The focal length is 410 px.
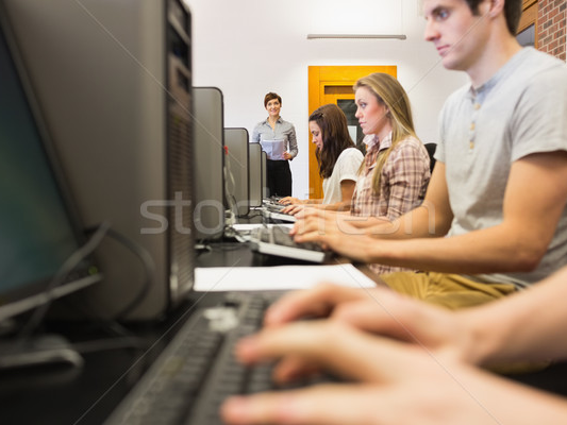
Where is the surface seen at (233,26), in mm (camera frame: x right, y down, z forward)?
(-572, -2140, 4713)

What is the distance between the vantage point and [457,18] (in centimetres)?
99

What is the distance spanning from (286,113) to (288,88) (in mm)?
286

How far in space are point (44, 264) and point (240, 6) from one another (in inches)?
192

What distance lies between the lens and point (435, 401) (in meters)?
0.20

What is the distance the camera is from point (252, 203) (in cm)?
315

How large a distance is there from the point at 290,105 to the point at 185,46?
172 inches

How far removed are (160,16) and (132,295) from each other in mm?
363

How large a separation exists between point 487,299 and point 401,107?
3.89 ft

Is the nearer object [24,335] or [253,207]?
[24,335]

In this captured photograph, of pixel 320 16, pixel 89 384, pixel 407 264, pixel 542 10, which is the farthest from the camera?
pixel 320 16

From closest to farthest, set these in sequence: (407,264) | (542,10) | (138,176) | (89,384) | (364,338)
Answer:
(364,338) → (89,384) → (138,176) → (407,264) → (542,10)

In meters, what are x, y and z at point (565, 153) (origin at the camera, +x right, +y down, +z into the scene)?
(0.51, -0.11, 0.74)

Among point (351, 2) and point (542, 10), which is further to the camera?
point (351, 2)

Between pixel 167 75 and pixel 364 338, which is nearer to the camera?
pixel 364 338

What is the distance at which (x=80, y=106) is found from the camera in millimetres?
538

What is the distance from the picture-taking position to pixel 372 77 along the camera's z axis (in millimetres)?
1921

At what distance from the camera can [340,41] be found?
4861 millimetres

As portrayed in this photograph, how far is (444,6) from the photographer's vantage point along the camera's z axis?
1.01 metres

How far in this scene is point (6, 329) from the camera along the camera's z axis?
16.7 inches

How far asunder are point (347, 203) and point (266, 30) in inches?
124

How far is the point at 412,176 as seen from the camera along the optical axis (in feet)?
4.89

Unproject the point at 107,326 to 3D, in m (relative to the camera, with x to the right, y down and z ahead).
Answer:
(-0.22, 0.14, 0.51)
